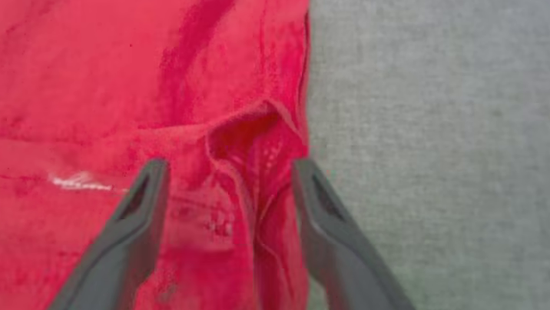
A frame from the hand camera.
[request] Is the point at <518, 158> nearer the camera than the point at <245, 284>, or is it the reverse?
[reply] the point at <245, 284>
[request] how far is it the point at <518, 158> to the point at <388, 9>
No need to be exact.
[reply] around 0.08 m
[request] Depth of the point at <47, 242> from the viewer? No need to be exact.
[reply] around 0.12 m
[request] Which one is less deep in the scene, the point at <394, 203> or the point at <388, 9>?
[reply] the point at <394, 203>
[request] Does the gap between the lens and the point at <286, 82> exceed 0.07 m?
[reply] yes
